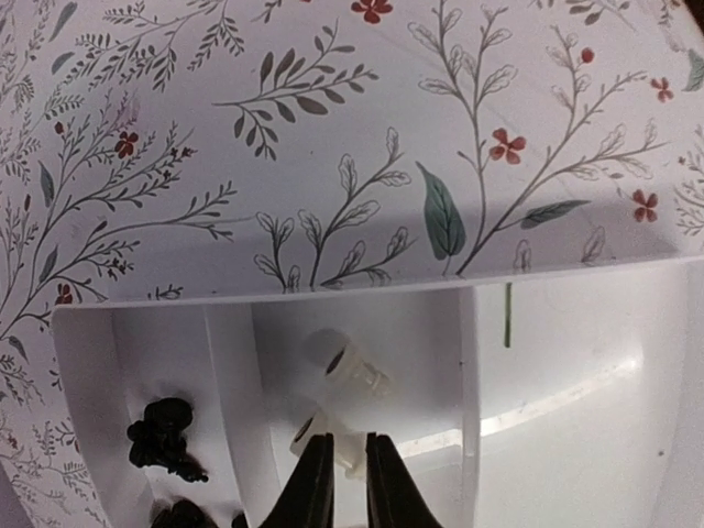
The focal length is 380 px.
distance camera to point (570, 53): 11.7cm
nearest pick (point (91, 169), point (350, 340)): Point (350, 340)
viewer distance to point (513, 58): 12.1cm
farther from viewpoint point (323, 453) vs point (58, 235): Point (58, 235)
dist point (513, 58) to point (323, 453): 14.7cm
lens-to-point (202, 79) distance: 14.4cm
